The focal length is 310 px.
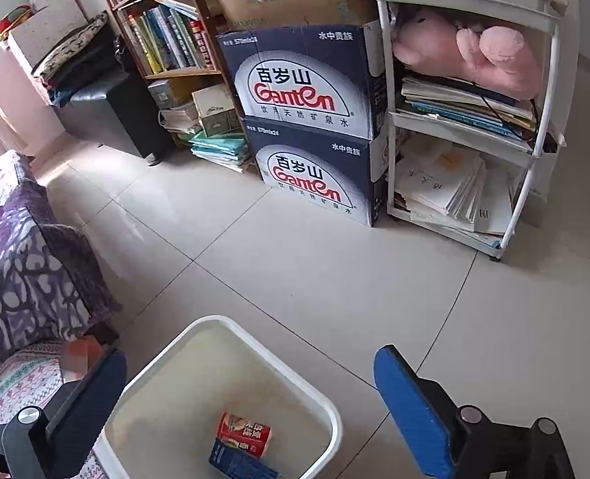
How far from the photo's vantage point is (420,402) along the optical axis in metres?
0.075

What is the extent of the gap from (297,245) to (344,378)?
1.110ft

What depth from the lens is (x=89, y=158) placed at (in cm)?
144.8

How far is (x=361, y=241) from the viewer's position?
2.384ft

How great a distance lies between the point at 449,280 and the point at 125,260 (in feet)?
2.840

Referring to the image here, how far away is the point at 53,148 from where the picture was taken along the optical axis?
1.743m

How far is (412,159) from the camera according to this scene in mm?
689

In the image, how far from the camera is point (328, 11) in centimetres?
43.3

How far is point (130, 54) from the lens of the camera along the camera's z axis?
85.6 centimetres

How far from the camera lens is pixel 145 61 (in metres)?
0.866

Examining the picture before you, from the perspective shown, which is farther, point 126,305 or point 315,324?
point 126,305

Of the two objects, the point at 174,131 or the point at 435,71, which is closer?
the point at 435,71

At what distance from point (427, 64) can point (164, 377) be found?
614 mm

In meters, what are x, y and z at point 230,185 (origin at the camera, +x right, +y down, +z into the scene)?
(-0.200, -0.171, 0.959)

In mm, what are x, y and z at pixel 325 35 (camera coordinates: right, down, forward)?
(65, -353, 458)

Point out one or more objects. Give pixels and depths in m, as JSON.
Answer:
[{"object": "red wrapper", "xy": [245, 433], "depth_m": 0.417}, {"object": "white rack", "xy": [471, 101], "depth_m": 0.426}, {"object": "blue box", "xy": [247, 471], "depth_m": 0.378}]

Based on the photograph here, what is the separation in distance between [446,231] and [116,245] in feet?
3.078

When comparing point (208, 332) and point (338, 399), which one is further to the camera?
point (338, 399)
